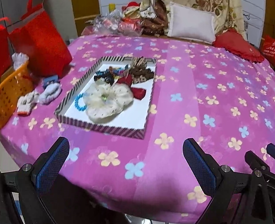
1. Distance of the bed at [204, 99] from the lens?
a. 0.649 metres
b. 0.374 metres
b. 0.374 metres
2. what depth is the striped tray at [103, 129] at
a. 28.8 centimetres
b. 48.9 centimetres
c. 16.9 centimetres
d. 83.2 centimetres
a. 28.8 centimetres
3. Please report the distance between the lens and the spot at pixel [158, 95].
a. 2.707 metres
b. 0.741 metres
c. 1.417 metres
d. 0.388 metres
d. 0.388 metres
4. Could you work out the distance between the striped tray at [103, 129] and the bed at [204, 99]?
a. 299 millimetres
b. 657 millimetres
a. 299 millimetres
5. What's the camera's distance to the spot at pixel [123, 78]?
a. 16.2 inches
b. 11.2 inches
a. 16.2 inches
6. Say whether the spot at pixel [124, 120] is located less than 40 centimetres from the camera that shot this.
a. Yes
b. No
a. Yes
